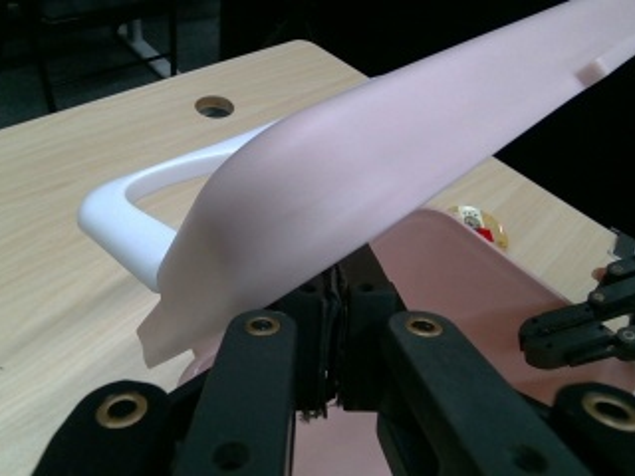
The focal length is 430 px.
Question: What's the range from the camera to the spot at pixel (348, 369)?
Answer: Approximately 8.5cm.

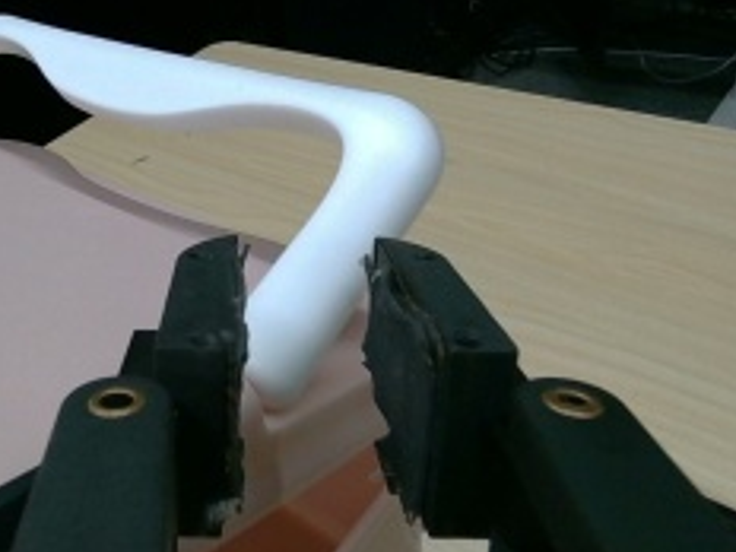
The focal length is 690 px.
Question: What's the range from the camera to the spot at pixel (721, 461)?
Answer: Approximately 32.8cm.

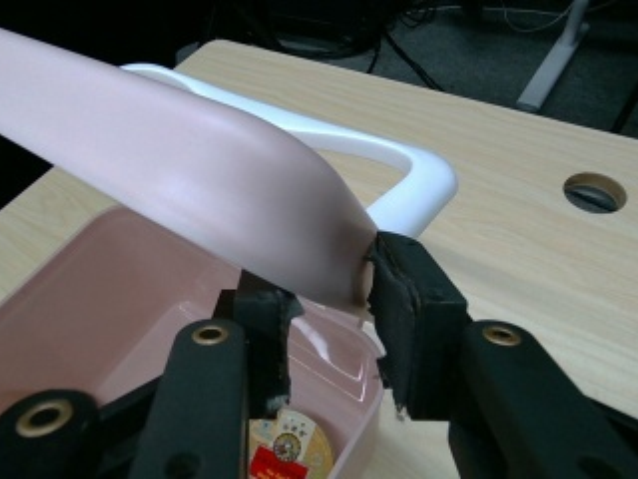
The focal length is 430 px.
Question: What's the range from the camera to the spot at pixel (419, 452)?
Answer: Approximately 29.2cm.

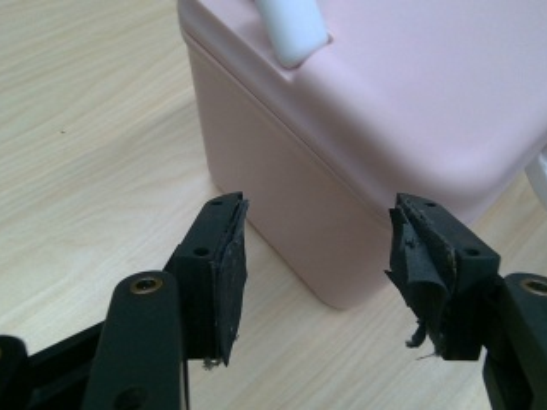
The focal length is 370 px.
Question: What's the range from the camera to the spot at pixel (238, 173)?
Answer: Approximately 21.6cm.

